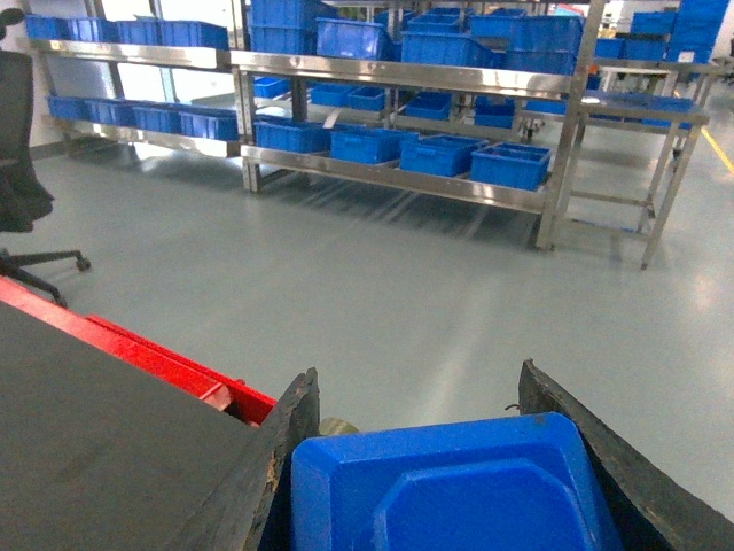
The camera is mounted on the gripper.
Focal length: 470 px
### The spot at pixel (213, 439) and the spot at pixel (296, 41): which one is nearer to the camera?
The spot at pixel (213, 439)

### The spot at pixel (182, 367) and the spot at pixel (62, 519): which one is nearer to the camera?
The spot at pixel (62, 519)

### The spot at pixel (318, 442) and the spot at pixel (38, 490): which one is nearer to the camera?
The spot at pixel (318, 442)

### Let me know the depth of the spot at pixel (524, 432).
Around 7.0 cm

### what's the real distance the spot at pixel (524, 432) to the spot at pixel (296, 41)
Around 281.9 cm

